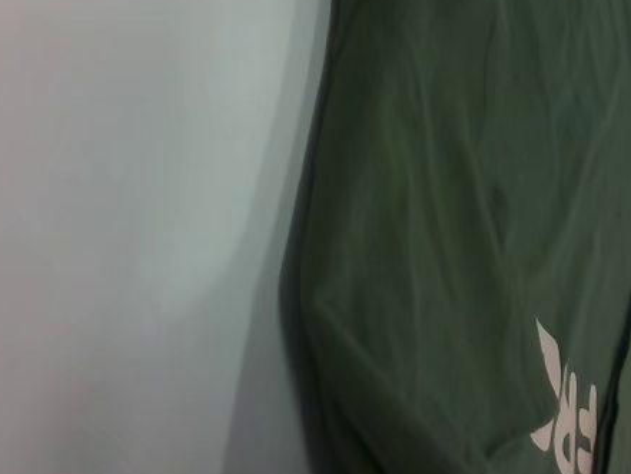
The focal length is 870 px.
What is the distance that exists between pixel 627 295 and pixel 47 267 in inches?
17.08

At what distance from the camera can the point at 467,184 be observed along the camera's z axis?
28.7 cm

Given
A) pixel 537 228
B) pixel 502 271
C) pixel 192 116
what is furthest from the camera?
pixel 537 228

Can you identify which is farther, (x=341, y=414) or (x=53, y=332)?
(x=341, y=414)

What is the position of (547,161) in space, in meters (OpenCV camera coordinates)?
(0.108, -0.035, 0.403)

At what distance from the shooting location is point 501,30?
0.363m

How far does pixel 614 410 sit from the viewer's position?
1.497ft

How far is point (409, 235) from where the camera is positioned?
0.811 feet

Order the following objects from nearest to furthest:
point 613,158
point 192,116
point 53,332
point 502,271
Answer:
point 53,332 → point 192,116 → point 502,271 → point 613,158

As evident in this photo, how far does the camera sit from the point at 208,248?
19.0 centimetres

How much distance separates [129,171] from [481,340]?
0.154 m

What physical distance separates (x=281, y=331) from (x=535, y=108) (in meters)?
0.230

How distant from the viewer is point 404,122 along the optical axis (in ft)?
0.821

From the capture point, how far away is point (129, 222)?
0.170 meters

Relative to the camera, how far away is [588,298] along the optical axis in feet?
1.444

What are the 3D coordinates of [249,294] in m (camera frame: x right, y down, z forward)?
(-0.015, 0.013, 0.201)

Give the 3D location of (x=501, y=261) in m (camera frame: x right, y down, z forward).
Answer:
(0.065, 0.008, 0.302)

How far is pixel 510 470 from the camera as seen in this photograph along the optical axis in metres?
0.320

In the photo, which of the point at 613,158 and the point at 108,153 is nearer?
the point at 108,153

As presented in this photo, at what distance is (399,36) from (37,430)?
15.2 centimetres

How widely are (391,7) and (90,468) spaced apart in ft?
0.503

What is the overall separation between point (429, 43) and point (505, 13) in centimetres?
11.6

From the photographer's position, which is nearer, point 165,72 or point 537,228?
point 165,72
